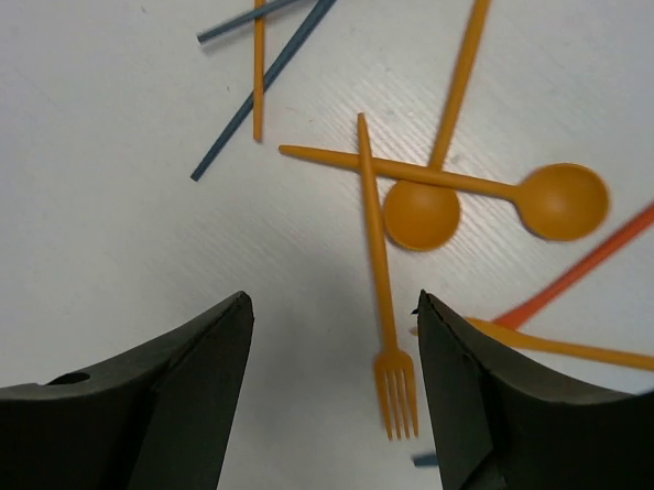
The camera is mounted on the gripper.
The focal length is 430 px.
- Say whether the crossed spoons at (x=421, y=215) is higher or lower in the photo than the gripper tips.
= higher
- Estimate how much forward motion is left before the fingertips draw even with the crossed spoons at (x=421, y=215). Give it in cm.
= 8.2
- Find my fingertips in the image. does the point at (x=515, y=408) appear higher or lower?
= lower
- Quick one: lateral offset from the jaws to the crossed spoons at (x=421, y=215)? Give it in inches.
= 1.7 to the right
